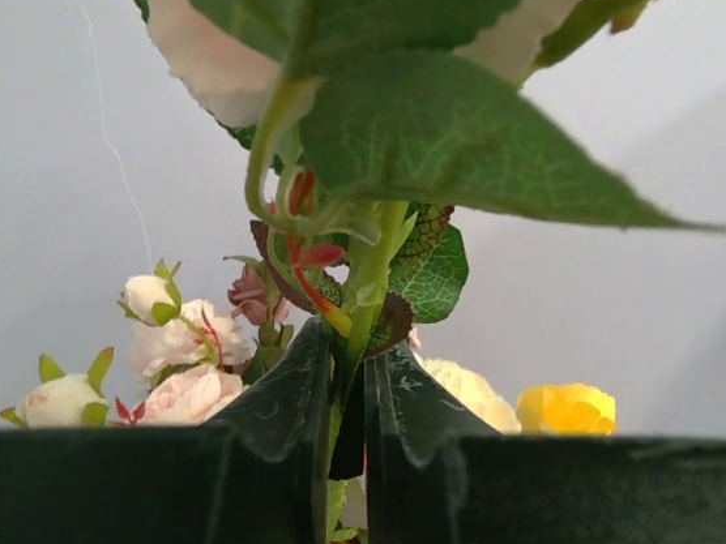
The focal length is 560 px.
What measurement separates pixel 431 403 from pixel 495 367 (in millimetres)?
597

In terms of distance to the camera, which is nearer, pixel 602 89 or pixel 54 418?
pixel 54 418

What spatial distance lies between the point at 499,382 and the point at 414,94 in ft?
2.09

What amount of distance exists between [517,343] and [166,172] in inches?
16.78

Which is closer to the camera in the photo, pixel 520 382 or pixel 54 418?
pixel 54 418

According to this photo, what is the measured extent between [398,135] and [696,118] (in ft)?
2.18

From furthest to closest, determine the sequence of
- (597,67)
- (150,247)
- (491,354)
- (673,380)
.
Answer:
(673,380)
(491,354)
(597,67)
(150,247)

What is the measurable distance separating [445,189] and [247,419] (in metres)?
0.04

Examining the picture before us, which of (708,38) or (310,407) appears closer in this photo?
(310,407)

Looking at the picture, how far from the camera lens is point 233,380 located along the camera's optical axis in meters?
0.32

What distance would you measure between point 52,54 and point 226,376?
0.31 m

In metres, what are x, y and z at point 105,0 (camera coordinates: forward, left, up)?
(0.436, 0.204, 0.215)

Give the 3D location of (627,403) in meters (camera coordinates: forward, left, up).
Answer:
(0.736, -0.347, -0.173)

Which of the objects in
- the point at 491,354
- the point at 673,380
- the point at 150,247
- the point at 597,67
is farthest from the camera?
the point at 673,380

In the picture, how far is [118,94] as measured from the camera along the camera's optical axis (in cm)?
46.2

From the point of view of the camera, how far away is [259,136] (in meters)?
0.08

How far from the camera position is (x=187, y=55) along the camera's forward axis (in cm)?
8.1

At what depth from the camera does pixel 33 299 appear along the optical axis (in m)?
0.51

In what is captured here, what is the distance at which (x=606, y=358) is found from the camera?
0.70 metres

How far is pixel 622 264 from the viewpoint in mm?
655

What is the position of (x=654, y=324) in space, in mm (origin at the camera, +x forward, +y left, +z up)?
(700, -365, -65)

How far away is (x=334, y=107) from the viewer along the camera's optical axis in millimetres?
76

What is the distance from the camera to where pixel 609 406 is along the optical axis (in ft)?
0.86
